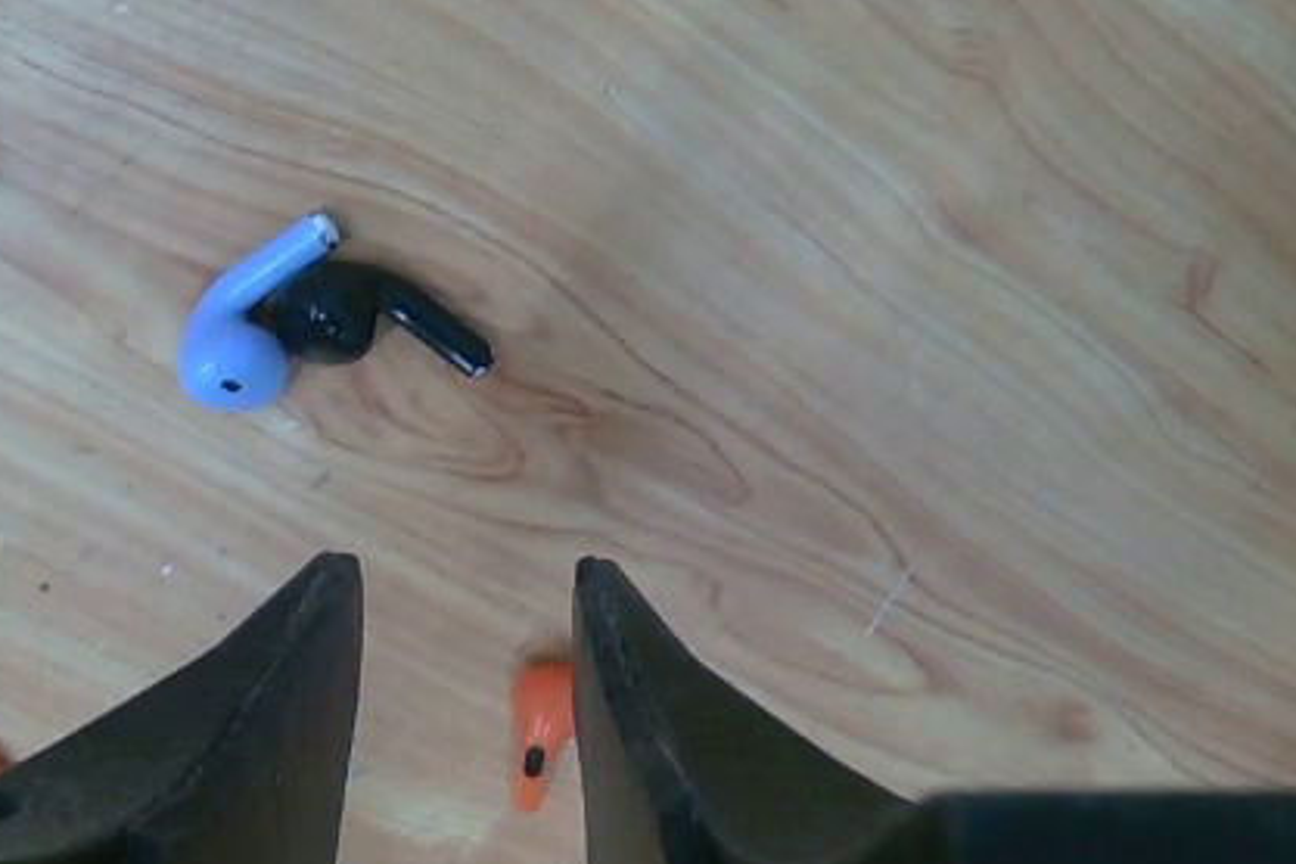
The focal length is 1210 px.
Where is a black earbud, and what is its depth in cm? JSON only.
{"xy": [321, 315], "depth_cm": 17.5}
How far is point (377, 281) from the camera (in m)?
0.179
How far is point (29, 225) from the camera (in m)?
0.177
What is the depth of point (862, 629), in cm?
21.1
